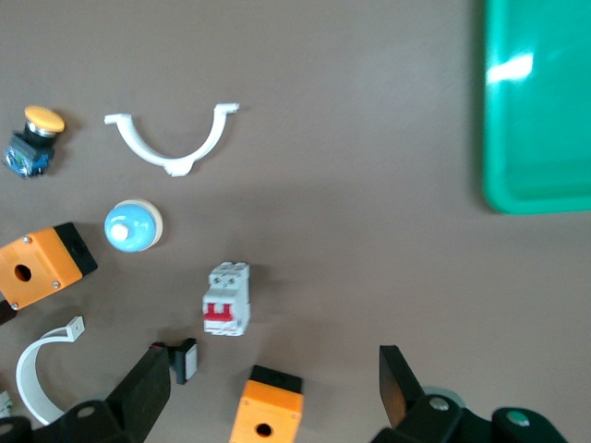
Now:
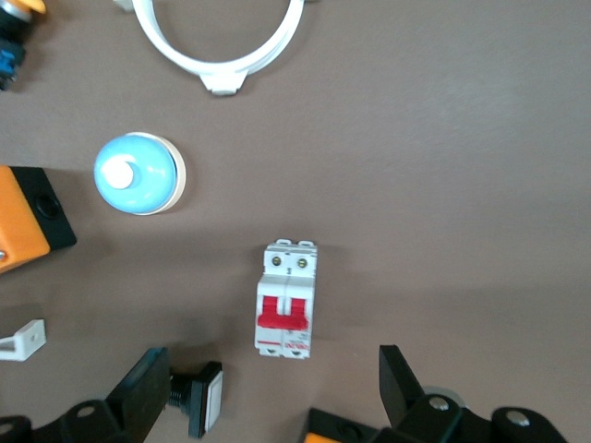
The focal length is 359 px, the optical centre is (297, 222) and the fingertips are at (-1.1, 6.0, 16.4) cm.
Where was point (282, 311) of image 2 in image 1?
[217, 311]
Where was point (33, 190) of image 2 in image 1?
[68, 238]
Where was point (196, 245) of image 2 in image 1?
[172, 267]
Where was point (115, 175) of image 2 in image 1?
[117, 233]
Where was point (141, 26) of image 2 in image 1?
[123, 137]
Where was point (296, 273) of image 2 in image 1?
[229, 286]
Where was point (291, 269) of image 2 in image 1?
[226, 284]
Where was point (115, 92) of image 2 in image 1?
[113, 173]
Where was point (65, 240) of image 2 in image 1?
[90, 267]
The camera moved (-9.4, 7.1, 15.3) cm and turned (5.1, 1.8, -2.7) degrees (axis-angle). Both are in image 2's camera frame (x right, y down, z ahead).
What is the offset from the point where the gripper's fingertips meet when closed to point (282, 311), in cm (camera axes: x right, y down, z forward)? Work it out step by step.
Same point in image 1: (217, 311)
Lens distortion: small
Without the rotation = (217, 311) rotated by (-5.1, -1.8, 2.7) degrees = (198, 342)
Shift in x = 198 - 282 = -84 px
Pixels from centre = 198 - 297 = -99 px
Depth = (focal length * move right - pixels from centre * move ahead) / shift = (359 * (-9.4) - (-99) * 15.3) / (-84) = (-3374.6 - (-1514.7)) / (-84) = -1859.9 / (-84) = 22.1 cm
Right of the camera = (x - centre x) * depth / focal length = (282 - 297) * 22.1 / 359 = -0.9 cm
Down from the camera = (y - centre y) * depth / focal length = (311 - 222) * 22.1 / 359 = 5.5 cm
Offset = (right, down, depth) - fingertips = (-0.9, 5.5, 22.1) - (-1.1, 6.0, 16.4) = (0.2, -0.5, 5.7) cm
Is that point where the fingertips would close? no
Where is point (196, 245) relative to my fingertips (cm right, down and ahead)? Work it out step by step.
Same point in image 1: (172, 267)
Lens distortion: small
Without the rotation = (172, 267) rotated by (-5.1, -1.8, 2.7) degrees = (154, 294)
Shift in y = 294 - 245 = 49 px
Pixels from centre = 294 - 222 = 72 px
Depth = (focal length * move down - pixels from centre * move ahead) / shift = (359 * 7.1 - 72 * 15.3) / 49 = (2548.9 - 1101.6) / 49 = 1447.3 / 49 = 29.5 cm
Right of the camera = (x - centre x) * depth / focal length = (196 - 297) * 29.5 / 359 = -8.3 cm
Down from the camera = (y - centre y) * depth / focal length = (245 - 222) * 29.5 / 359 = 1.9 cm
Offset = (right, down, depth) - fingertips = (-8.3, 1.9, 29.5) - (-1.1, 6.0, 16.4) = (-7.2, -4.1, 13.1) cm
Is that point where the fingertips would close? no
